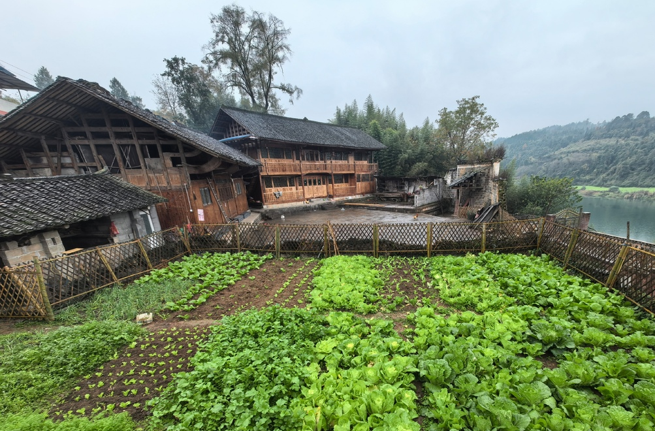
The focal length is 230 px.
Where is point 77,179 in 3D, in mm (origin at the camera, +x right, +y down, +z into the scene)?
(-9595, -1390, 8914)

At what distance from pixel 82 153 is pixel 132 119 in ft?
9.70

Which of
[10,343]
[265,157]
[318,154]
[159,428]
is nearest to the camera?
[159,428]

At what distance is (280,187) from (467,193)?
51.3 ft

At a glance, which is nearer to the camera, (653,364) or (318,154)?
(653,364)

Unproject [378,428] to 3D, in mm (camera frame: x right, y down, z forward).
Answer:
(584, 2446, 2666)

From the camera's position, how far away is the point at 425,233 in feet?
30.4

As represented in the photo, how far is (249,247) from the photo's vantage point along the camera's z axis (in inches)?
390

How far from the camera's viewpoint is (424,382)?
3.51 m

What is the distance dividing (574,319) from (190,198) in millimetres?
13797

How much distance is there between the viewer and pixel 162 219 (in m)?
11.7

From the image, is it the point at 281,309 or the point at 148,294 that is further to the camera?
the point at 148,294

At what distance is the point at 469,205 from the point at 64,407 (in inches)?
861

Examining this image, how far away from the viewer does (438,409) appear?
293cm

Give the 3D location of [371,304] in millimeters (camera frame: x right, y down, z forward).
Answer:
(1062, 2164, 5641)

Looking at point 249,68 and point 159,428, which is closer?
point 159,428

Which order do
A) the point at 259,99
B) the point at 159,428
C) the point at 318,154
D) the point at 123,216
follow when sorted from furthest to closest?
1. the point at 259,99
2. the point at 318,154
3. the point at 123,216
4. the point at 159,428

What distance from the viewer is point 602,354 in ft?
11.8

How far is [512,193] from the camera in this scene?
2267 cm

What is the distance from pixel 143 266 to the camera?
27.1 feet

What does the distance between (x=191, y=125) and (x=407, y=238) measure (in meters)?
31.5

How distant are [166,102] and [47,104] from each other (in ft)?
110

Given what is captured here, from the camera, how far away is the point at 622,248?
5.35 meters
